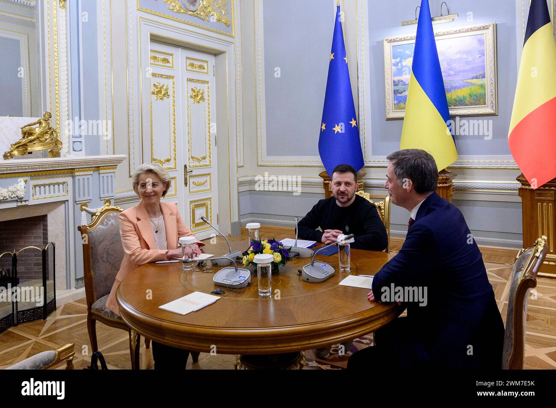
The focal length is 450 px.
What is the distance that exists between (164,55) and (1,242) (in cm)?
272

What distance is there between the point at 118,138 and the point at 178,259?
2.71 meters

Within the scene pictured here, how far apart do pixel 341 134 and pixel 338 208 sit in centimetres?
240

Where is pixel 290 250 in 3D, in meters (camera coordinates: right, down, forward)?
(0.06, 0.24, 2.25)

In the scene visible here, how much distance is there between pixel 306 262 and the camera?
85.0 inches

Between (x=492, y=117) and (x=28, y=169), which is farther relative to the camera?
(x=492, y=117)

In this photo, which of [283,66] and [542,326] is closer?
[542,326]

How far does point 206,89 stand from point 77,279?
3092 mm

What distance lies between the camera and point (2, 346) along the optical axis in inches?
113

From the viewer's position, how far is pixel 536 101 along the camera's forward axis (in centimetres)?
397

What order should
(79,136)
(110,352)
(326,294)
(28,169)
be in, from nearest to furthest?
(326,294) < (110,352) < (28,169) < (79,136)

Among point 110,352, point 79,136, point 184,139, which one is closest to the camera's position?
point 110,352

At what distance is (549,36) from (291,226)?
3.62 meters

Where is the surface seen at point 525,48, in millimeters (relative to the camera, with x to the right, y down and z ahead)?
(2247, -1414, 4070)

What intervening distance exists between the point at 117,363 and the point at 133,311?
123 centimetres

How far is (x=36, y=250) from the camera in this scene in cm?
332

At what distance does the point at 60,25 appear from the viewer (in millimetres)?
3902

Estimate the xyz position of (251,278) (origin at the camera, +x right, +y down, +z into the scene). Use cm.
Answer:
(-11, 32, 192)

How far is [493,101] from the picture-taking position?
15.2ft

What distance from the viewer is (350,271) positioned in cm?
198

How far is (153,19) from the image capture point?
16.2ft

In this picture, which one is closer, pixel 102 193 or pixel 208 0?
pixel 102 193

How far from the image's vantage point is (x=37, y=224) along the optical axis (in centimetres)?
378
